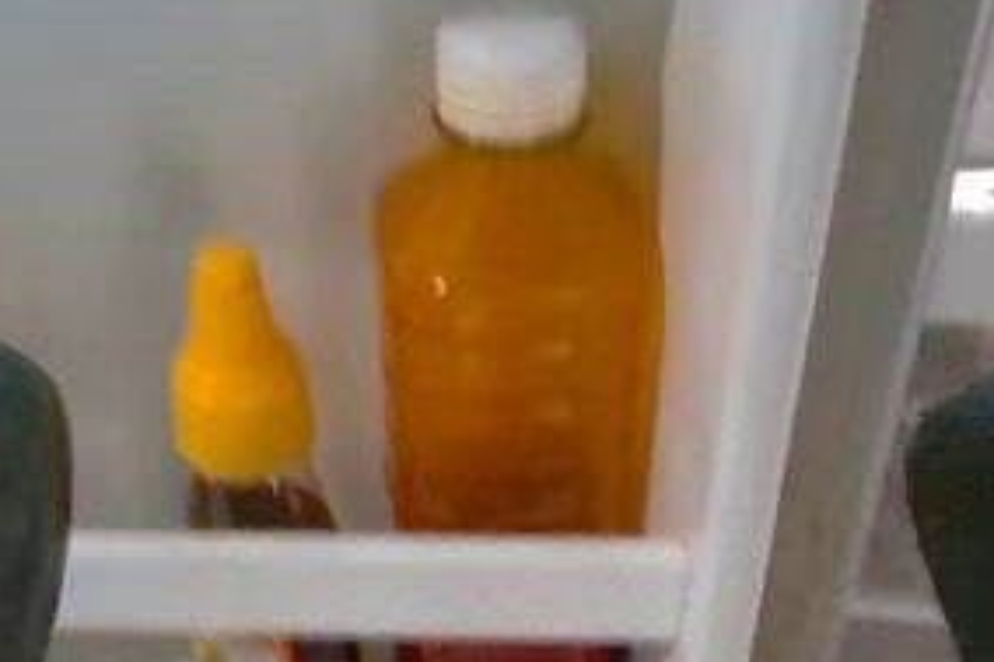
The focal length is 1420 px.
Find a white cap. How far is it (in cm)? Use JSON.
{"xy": [512, 64], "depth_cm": 27.4}
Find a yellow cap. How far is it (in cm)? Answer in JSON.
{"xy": [239, 380], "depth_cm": 30.7}
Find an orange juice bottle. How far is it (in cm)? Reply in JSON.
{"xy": [519, 281], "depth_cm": 29.1}
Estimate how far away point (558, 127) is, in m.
0.28
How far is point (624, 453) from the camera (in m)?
0.32
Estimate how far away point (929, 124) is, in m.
0.29
